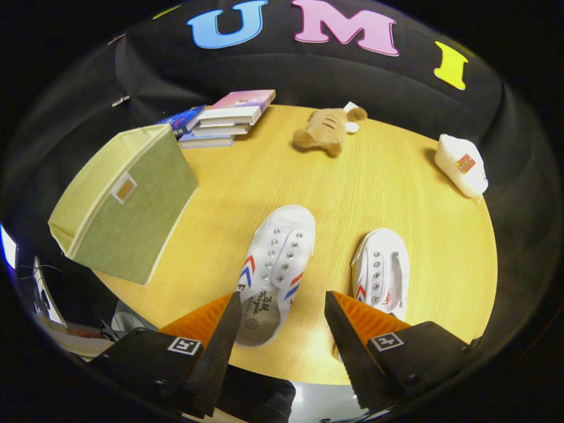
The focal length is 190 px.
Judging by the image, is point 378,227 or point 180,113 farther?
point 180,113

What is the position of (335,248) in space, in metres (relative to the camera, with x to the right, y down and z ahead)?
(0.086, 0.067, 0.296)

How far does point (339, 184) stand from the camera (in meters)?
0.38

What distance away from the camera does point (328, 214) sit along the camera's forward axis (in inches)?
13.18

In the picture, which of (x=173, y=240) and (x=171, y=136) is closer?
(x=171, y=136)

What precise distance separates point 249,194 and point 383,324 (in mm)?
332

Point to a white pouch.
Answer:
(461, 164)

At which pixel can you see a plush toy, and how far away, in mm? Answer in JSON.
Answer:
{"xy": [326, 130], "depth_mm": 400}

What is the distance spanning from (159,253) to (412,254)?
0.46 meters

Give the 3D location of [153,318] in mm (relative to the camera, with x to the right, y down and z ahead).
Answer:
(-227, 209, 228)

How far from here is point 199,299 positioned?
0.834ft

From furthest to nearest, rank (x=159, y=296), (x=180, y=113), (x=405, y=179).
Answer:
(x=180, y=113) > (x=405, y=179) > (x=159, y=296)

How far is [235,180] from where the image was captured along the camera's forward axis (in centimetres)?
39.3

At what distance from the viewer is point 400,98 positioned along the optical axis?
1.575 feet

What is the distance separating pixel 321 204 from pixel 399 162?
0.28 meters

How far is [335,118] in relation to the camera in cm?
43.0

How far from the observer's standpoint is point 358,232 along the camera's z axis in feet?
1.02

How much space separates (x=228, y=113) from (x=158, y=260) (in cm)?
40.6

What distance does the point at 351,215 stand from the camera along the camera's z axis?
33.2cm
